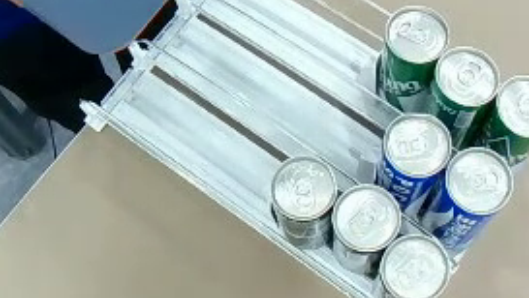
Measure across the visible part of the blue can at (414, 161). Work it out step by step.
Actual size ≈ 4.6 cm
Edge pixels: (384, 144), (438, 175)
Apparent size = √((438 − 384)² + (175 − 144)²) = 62 px
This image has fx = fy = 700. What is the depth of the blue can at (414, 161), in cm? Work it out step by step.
Depth = focal length × actual size ÷ apparent size = 700 × 4.6 ÷ 62 = 51.9 cm
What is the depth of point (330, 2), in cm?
68.9
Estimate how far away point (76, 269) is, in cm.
67.4
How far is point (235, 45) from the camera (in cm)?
69.5
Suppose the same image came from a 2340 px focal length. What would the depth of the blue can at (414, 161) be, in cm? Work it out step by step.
Depth = focal length × actual size ÷ apparent size = 2340 × 4.6 ÷ 62 = 173.6 cm
